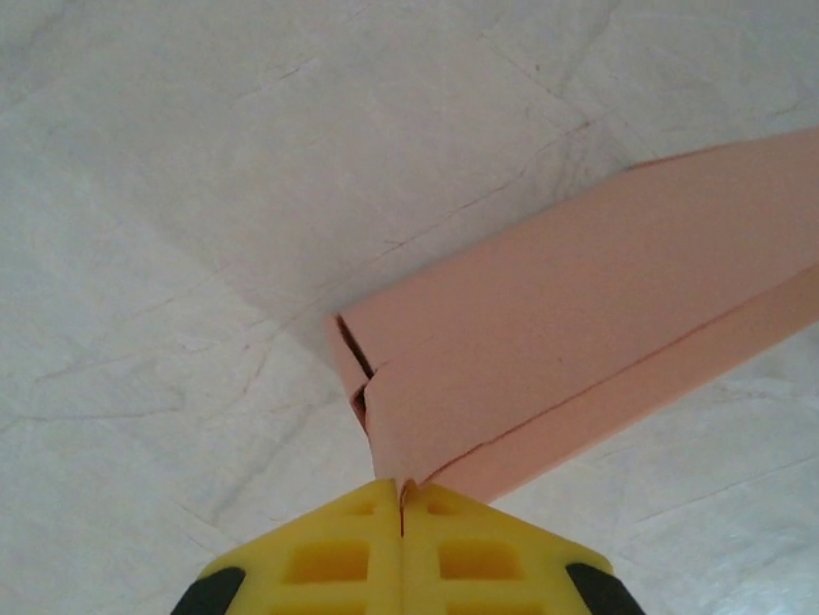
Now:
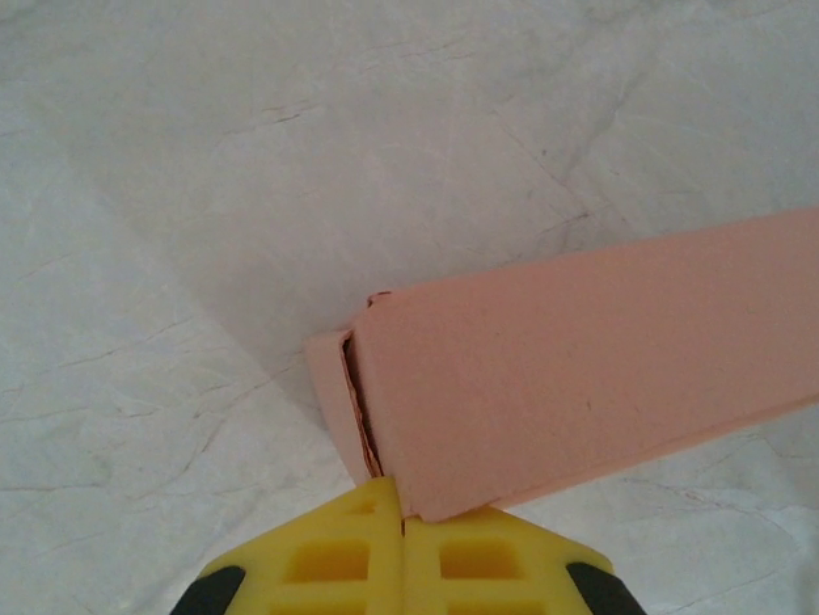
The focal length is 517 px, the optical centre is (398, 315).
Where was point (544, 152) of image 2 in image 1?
[538, 67]
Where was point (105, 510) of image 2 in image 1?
[185, 430]
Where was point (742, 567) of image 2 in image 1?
[778, 452]
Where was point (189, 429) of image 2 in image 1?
[242, 358]
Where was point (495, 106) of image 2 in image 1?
[484, 29]
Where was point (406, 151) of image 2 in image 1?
[402, 87]
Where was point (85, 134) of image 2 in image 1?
[121, 116]
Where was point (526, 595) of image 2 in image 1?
on the gripper
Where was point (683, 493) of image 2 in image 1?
[711, 385]
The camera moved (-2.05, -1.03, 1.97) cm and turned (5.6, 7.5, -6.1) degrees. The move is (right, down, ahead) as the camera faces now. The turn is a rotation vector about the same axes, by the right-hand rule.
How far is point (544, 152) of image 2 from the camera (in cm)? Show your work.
Same point in image 1: (538, 67)
Lens distortion: small
With the camera's turn undone = (538, 67) rotated by (-5.6, -7.5, 6.1) degrees = (485, 144)
Parallax in x = 485 - 544 = -59 px
Pixels from centre = 485 - 398 = 87 px
Depth = (focal length * move right - pixels from centre * move ahead) / parallax = (517 * (-2.05) - 87 * 1.97) / (-59) = (-1059.85 - 171.39) / (-59) = -1231.24 / (-59) = 20.9 cm
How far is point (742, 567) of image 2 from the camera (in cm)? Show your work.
Same point in image 1: (778, 452)
Lens distortion: small
With the camera's turn undone = (778, 452) rotated by (-5.6, -7.5, 6.1) degrees = (675, 529)
Parallax in x = 675 - 742 = -67 px
Pixels from centre = 675 - 398 = 277 px
Depth = (focal length * move right - pixels from centre * move ahead) / parallax = (517 * (-2.05) - 277 * 1.97) / (-67) = (-1059.85 - 545.69) / (-67) = -1605.54 / (-67) = 24.0 cm
